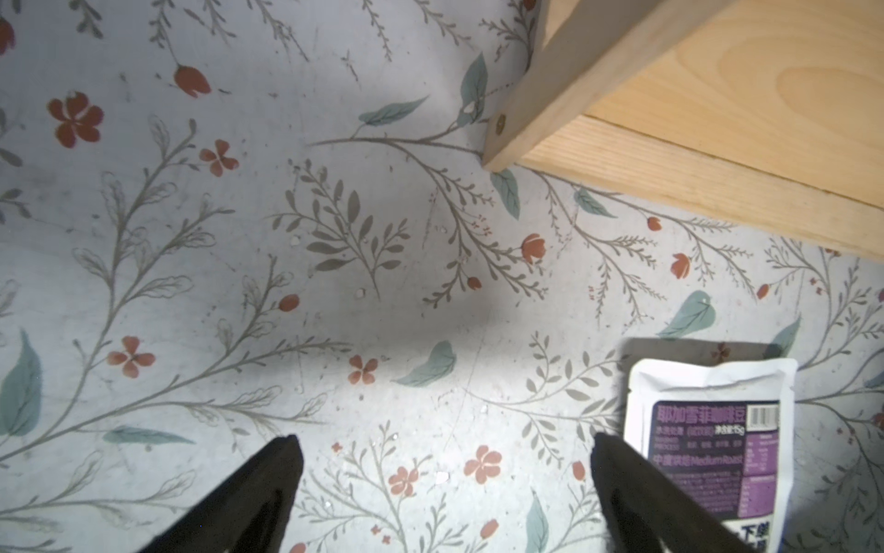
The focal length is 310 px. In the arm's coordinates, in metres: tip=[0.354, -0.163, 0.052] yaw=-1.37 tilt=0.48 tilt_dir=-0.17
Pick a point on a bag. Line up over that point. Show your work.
Bag: at (710, 419)
Where the gripper would land: (425, 400)
Gap right in the picture ~ 0.147 m
Gap up in the picture ~ -0.021 m
Picture right, in the arm's axes = (cos(yaw), sin(yaw)) = (cos(-1.37), sin(-1.37)) = (0.199, -0.980)
Picture up, in the arm's axes = (-sin(yaw), cos(yaw)) = (0.980, 0.199)
Move = gap right * picture right + gap up * picture up = 0.147 * (0.199, -0.980) + (-0.021) * (0.980, 0.199) = (0.009, -0.148) m
Goal = tip + move = (0.354, -0.163) + (0.009, -0.148) = (0.363, -0.311) m
Length of the move = sqrt(0.009**2 + (-0.148)**2) = 0.148 m
Lined up before the move (within 0.02 m)? 0.148 >= 0.02, so no
